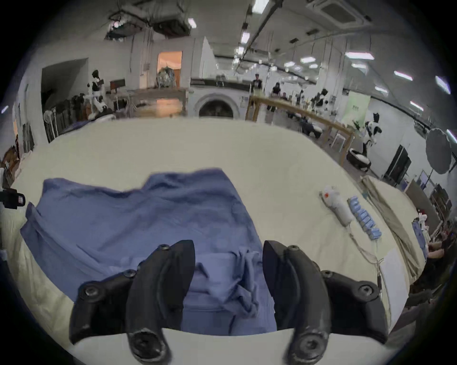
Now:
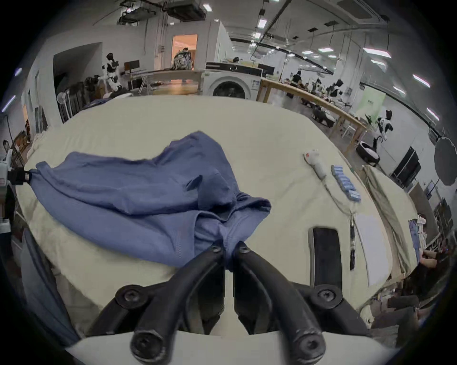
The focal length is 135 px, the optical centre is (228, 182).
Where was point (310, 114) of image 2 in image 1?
[297, 127]
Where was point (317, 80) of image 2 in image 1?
[301, 92]
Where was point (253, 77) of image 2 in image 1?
[242, 93]
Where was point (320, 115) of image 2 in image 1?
[307, 128]
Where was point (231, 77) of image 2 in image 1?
[217, 94]
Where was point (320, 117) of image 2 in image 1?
[307, 129]
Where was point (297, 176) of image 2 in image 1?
[322, 232]
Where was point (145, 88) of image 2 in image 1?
[130, 109]
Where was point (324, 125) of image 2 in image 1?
[312, 136]
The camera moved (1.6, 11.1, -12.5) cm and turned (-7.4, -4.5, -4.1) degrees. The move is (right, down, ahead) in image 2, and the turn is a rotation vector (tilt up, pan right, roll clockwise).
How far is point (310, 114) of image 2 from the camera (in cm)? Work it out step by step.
In image 1: (297, 127)
Lens distortion: too large to triangulate
Depth ≈ 397.2 cm
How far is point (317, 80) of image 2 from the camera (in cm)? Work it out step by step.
In image 1: (301, 92)
Lens distortion: too large to triangulate
Depth ≈ 400.2 cm
